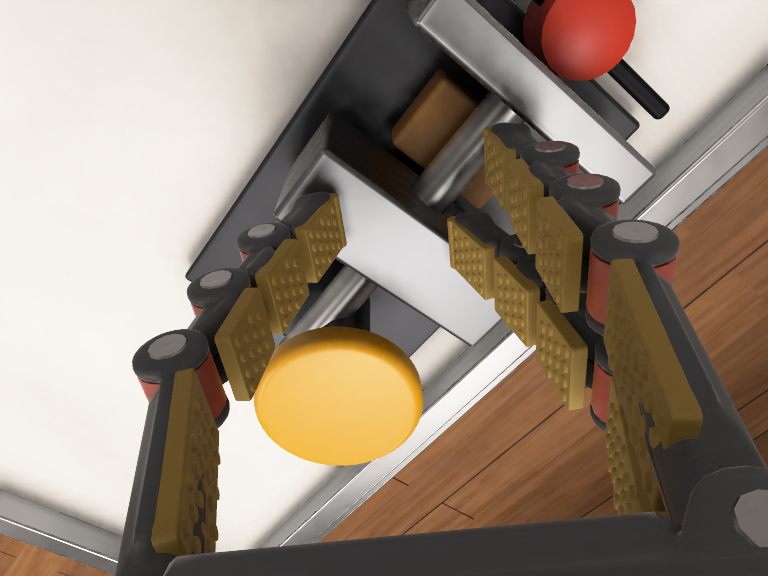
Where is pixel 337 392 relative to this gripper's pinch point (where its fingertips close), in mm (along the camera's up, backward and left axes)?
(-53, -22, 19)

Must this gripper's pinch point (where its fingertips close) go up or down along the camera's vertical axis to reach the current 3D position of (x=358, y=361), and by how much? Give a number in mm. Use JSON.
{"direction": "down", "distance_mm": 42}

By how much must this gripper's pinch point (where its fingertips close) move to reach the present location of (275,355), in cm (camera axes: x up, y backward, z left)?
(-4.0, -1.8, 4.0)

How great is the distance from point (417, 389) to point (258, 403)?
0.055m

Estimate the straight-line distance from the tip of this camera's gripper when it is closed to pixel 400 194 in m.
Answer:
0.025

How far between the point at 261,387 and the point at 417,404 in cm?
5.4

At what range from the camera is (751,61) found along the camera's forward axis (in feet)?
0.711

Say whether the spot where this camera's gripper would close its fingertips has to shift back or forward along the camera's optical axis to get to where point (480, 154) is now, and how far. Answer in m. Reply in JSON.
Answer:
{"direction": "forward", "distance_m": 0.022}

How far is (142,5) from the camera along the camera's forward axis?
203 mm

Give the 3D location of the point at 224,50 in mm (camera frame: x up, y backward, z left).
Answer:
(90, -212, 60)

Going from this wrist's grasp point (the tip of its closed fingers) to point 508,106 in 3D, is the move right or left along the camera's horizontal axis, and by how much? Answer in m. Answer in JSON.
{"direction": "right", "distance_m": 0.034}

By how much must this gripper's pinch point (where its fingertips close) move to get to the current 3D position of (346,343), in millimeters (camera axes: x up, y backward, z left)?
(-35, -13, 16)

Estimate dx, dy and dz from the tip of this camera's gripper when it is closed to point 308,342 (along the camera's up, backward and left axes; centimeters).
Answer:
(-3.5, -1.4, 2.8)

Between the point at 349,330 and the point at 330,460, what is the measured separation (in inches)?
2.18

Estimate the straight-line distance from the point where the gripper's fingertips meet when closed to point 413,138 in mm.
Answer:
51

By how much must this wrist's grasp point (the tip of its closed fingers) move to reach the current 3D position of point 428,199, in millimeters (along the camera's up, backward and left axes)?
(14, -31, -13)

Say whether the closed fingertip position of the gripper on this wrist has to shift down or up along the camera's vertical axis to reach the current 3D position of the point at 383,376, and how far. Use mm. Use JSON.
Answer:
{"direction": "down", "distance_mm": 47}

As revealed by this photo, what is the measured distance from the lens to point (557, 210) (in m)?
0.115

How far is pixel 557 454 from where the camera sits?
1562 mm

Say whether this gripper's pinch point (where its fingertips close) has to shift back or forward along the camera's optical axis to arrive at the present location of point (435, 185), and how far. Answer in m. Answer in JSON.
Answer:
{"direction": "forward", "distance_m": 0.029}
